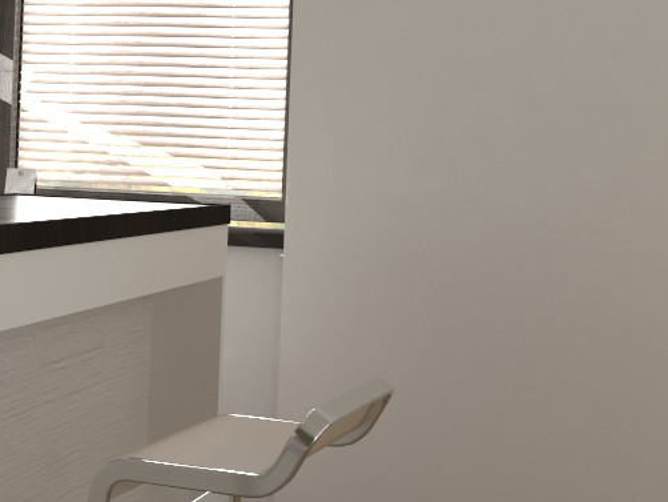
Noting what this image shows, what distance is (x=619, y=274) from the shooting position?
3483 millimetres

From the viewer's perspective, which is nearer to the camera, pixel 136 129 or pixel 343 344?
pixel 343 344

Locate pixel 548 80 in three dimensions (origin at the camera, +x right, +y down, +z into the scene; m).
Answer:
(0.65, -0.51, 3.50)

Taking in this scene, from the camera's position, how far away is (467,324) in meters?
3.62

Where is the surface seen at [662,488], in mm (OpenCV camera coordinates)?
(969, 698, 3494)

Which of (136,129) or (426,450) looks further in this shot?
(136,129)

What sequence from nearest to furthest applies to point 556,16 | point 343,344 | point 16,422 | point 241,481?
point 241,481 → point 16,422 → point 556,16 → point 343,344

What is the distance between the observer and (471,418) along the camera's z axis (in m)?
3.64

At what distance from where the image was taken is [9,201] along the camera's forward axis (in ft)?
10.0

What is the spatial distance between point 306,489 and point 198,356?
75 cm

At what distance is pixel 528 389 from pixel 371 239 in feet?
2.18

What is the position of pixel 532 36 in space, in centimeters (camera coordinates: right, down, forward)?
(60, -65, 350)

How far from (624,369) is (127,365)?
56.9 inches

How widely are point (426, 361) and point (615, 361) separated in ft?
1.89

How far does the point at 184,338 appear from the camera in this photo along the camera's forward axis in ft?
10.8

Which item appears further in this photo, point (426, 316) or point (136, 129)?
point (136, 129)

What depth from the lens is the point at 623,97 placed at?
3.44 metres

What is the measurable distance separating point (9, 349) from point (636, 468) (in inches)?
73.9

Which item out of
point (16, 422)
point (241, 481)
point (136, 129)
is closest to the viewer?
point (241, 481)

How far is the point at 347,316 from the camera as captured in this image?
3.73 metres

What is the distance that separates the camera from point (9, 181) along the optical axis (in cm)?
416

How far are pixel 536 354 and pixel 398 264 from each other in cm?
50

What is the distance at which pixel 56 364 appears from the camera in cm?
283
